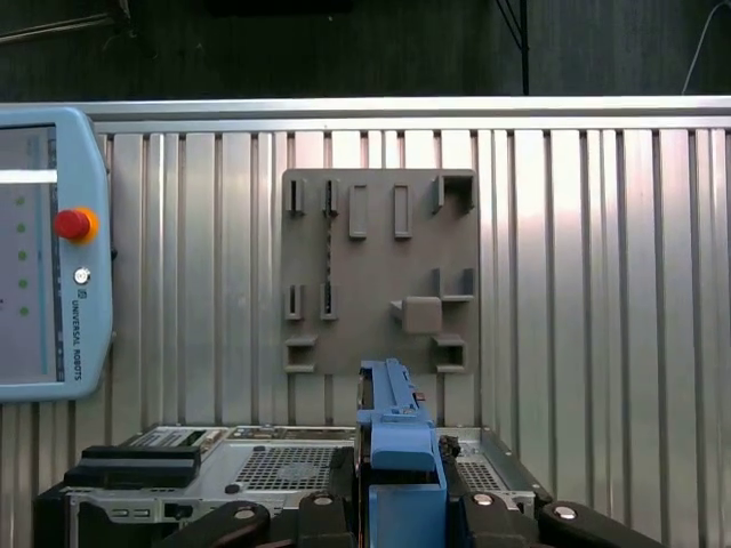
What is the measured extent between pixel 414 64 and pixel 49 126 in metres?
1.087

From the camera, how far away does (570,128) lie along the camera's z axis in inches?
19.25

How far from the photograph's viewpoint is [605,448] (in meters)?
0.480

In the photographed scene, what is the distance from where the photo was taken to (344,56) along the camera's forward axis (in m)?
1.316

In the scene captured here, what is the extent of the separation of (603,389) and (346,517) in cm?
46.3

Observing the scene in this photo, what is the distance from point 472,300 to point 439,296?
0.053 meters

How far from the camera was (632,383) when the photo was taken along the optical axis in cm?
48.2

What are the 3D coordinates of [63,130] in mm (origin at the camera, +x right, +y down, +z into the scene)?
(-299, -149, 445)

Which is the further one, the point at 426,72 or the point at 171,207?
the point at 426,72

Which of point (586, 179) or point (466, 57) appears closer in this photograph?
point (586, 179)

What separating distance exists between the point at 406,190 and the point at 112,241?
0.318 m

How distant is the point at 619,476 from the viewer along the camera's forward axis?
0.480m

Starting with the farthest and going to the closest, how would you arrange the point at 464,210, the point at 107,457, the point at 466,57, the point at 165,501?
the point at 466,57, the point at 464,210, the point at 107,457, the point at 165,501

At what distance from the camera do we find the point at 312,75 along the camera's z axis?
131.6 centimetres

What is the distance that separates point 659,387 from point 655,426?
4.2cm

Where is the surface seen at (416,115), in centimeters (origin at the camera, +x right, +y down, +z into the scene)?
(5.7, -17.9, 49.2)

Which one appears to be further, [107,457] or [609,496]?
[609,496]

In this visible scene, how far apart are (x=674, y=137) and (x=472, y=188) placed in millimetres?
243

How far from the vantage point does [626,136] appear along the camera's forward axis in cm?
48.8

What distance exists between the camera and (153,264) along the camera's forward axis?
484 mm

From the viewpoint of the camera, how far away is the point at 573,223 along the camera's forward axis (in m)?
0.486

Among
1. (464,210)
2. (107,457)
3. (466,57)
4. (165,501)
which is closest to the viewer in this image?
(165,501)

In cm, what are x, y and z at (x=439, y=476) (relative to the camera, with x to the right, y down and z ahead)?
(2.2, 5.6, 12.9)
